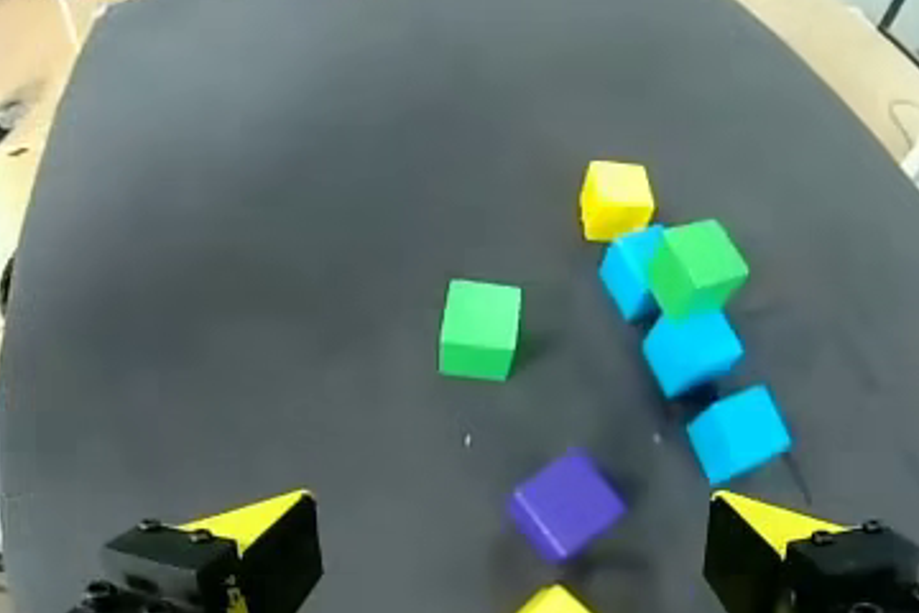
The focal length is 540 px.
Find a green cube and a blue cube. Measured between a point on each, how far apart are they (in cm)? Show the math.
Green cube: at (483, 310), depth ~ 21.6 cm
Blue cube: at (739, 432), depth ~ 20.5 cm
Difference in the image plane ~ 11.5 cm
Depth difference = 21.6 - 20.5 = 1.1 cm
Distance = sqrt(difference in the image plane**2 + depth difference**2) = sqrt(11.5**2 + 1.1**2) = 11.6 cm
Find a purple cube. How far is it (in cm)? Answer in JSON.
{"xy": [562, 507], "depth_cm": 18.0}
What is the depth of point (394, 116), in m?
0.312
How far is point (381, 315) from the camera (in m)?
0.241
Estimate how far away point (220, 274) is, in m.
0.238
